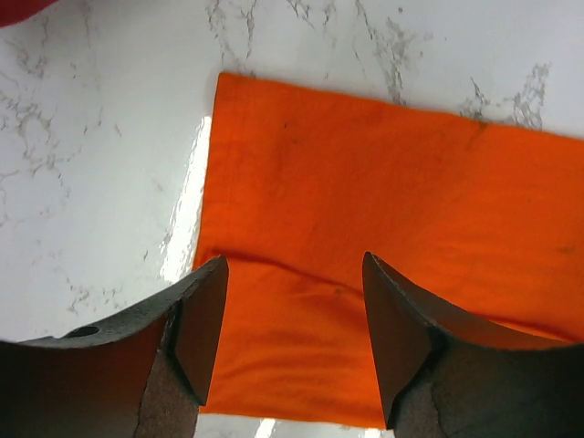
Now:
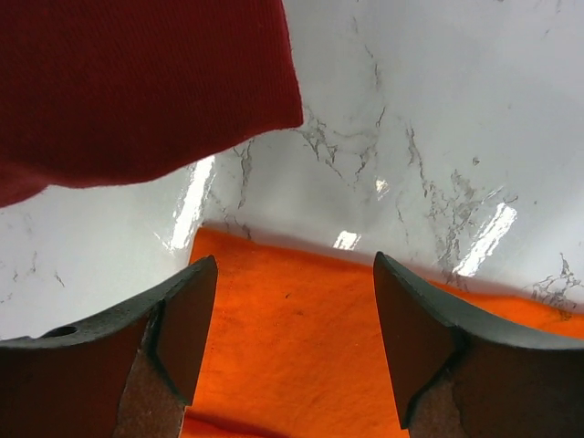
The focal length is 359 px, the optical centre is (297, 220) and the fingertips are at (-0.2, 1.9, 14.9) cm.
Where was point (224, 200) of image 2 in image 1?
[236, 52]
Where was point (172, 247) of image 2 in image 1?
[202, 93]
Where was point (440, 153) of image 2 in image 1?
[376, 6]
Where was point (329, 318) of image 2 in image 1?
[318, 145]
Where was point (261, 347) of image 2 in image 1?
[269, 177]
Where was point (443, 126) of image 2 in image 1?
out of view
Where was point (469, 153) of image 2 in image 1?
[395, 5]
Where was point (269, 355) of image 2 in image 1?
[275, 185]
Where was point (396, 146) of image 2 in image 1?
[347, 2]
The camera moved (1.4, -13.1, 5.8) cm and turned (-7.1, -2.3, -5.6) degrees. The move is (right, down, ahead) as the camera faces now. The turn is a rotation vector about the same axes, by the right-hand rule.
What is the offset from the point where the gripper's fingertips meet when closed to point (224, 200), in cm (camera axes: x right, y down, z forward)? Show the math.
Same point in image 1: (236, 52)
Lens distortion: small
Without the rotation = (236, 52) rotated by (7.1, 2.3, 5.6) degrees = (267, -10)
Shift in y = -10 - 200 = -210 px
Pixels from centre = -10 - 220 = -230 px
Depth = (focal length * move down - pixels from centre * move ahead) / shift = (359 * (-13.1) - (-230) * 5.8) / (-210) = (-4702.9 - (-1334)) / (-210) = -3368.9 / (-210) = 16.0 cm
Right of the camera = (x - centre x) * depth / focal length = (224 - 297) * 16.0 / 359 = -3.3 cm
Down from the camera = (y - centre y) * depth / focal length = (200 - 220) * 16.0 / 359 = -0.9 cm
Offset = (right, down, depth) - fingertips = (-3.3, -0.9, 16.0) - (-0.2, 1.9, 14.9) = (-3.1, -2.8, 1.1) cm
Between the fingers? no
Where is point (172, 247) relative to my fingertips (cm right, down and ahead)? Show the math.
Same point in image 1: (202, 93)
Lens distortion: small
Without the rotation = (202, 93) rotated by (7.1, 2.3, 5.6) degrees = (228, 33)
Shift in y = 33 - 247 = -214 px
Pixels from centre = 33 - 220 = -187 px
Depth = (focal length * move down - pixels from centre * move ahead) / shift = (359 * (-13.1) - (-187) * 5.8) / (-214) = (-4702.9 - (-1084.6)) / (-214) = -3618.3 / (-214) = 16.9 cm
Right of the camera = (x - centre x) * depth / focal length = (172 - 297) * 16.9 / 359 = -5.9 cm
Down from the camera = (y - centre y) * depth / focal length = (247 - 220) * 16.9 / 359 = 1.3 cm
Offset = (right, down, depth) - fingertips = (-5.9, 1.3, 16.9) - (-0.2, 1.9, 14.9) = (-5.7, -0.6, 2.0) cm
Between the fingers? no
